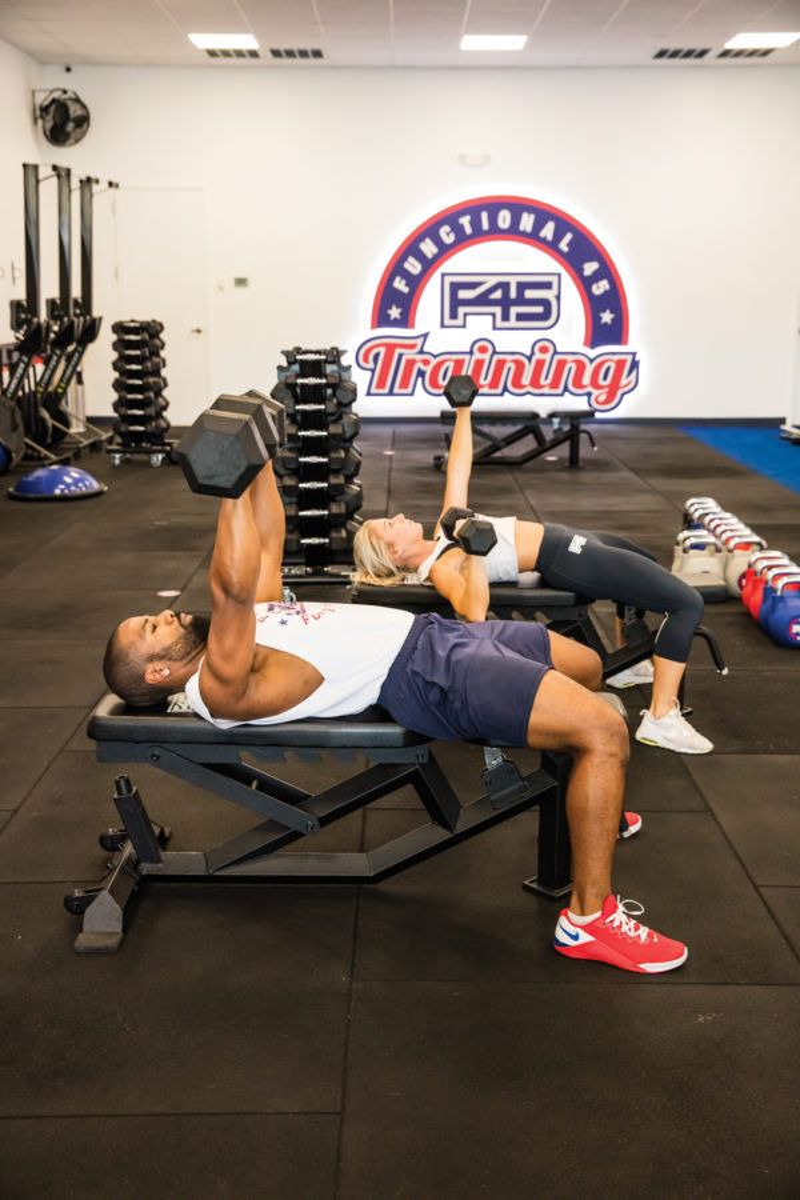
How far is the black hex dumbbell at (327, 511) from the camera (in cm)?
528.9
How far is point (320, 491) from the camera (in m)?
5.254
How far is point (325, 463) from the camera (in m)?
5.223
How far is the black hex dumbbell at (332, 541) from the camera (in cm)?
532.8
